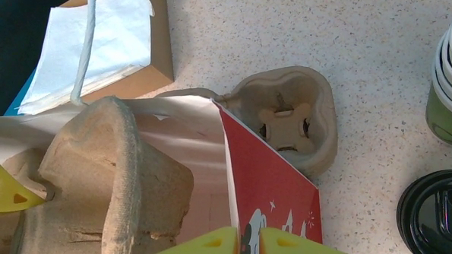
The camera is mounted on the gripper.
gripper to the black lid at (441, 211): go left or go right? right
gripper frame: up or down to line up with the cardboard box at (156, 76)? down
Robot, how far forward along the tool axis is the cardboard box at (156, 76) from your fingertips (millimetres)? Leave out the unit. 359
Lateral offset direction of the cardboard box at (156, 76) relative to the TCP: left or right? left
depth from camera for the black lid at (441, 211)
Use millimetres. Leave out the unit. 251
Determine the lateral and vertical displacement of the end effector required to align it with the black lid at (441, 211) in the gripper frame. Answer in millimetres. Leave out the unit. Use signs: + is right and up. (167, -100)
